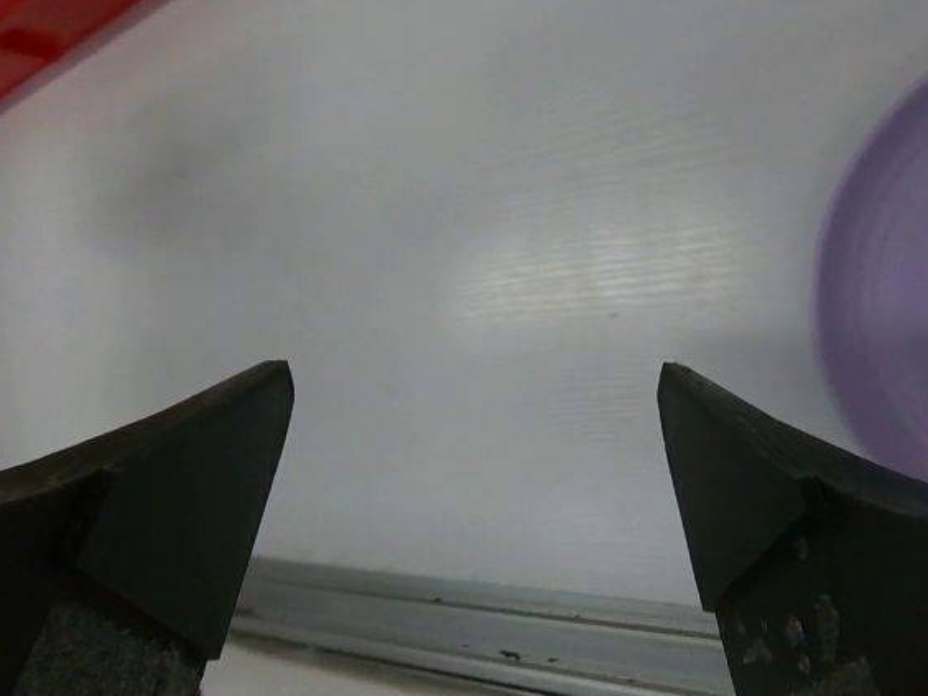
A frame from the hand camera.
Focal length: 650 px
Along the direction of approach, how far does the purple plate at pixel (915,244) lie ahead of the tips? Report lengths in inches. roughly 4 inches
In which lateral direction, left or right, does the purple plate sit relative to the gripper? right
